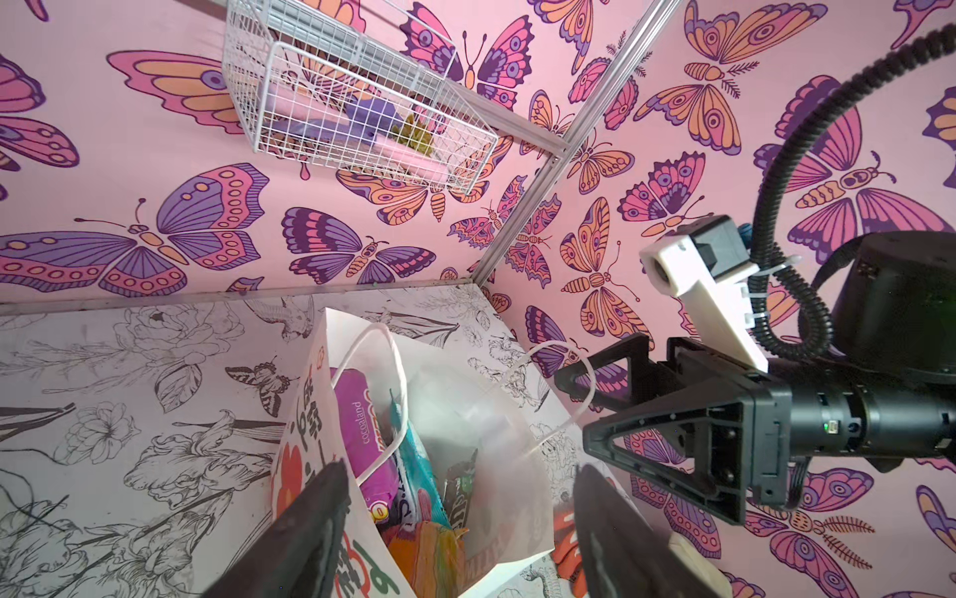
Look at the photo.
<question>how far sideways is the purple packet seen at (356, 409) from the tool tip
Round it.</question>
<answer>Left by 4 inches.</answer>
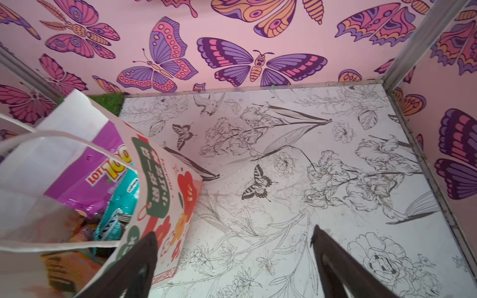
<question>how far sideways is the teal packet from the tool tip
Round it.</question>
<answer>Left by 6 inches.</answer>
